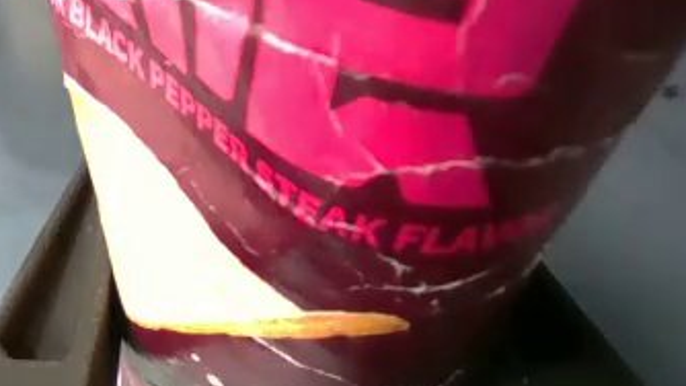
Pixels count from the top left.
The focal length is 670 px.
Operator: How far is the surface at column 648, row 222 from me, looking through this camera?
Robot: 27.8cm
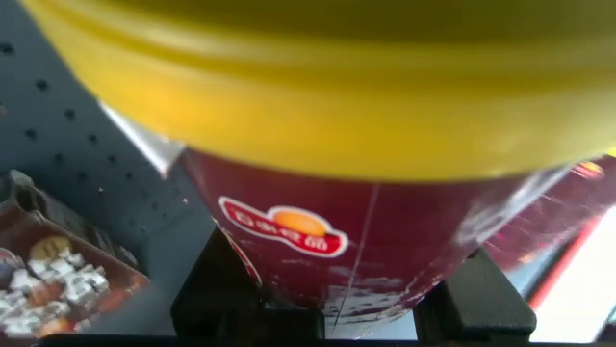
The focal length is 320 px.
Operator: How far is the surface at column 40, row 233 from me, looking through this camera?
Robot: 20.0cm
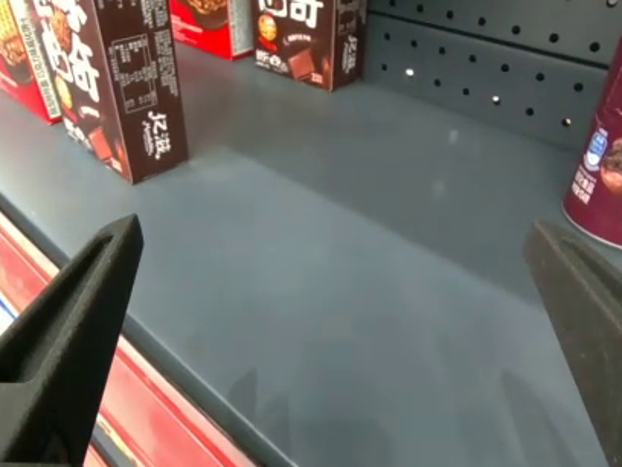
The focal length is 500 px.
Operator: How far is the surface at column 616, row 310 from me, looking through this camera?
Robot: 9.2cm
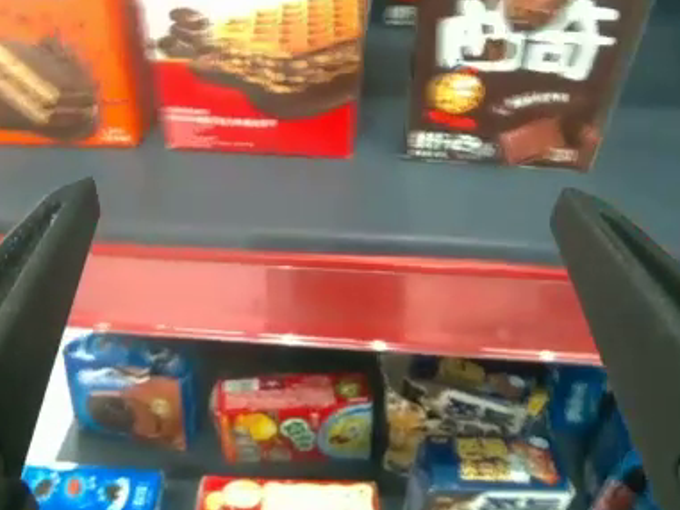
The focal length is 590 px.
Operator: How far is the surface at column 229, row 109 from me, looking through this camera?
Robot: 28.3cm
